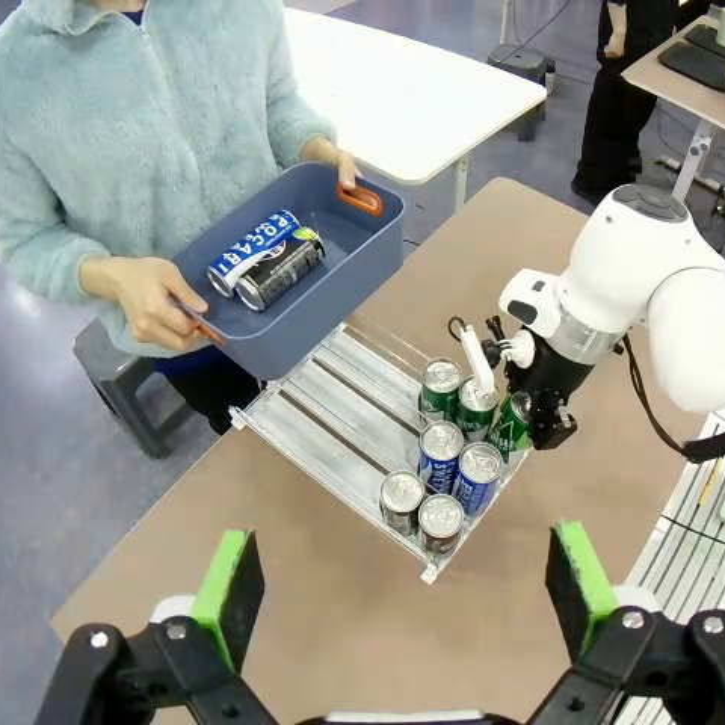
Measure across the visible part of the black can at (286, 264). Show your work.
Real size: about 12.1 cm
Edge pixels: (245, 301), (318, 237)
Size in the image = sqrt((318 - 245)^2 + (301 - 237)^2) = 97 px
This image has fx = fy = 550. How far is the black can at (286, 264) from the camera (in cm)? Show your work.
Depth = focal length * real size / size in the image = 550 * 12.1 / 97 = 68.6 cm
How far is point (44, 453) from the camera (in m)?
1.710
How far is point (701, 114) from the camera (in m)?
1.344
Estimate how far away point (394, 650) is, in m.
0.632
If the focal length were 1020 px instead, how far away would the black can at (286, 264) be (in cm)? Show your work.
Depth = focal length * real size / size in the image = 1020 * 12.1 / 97 = 127.2 cm
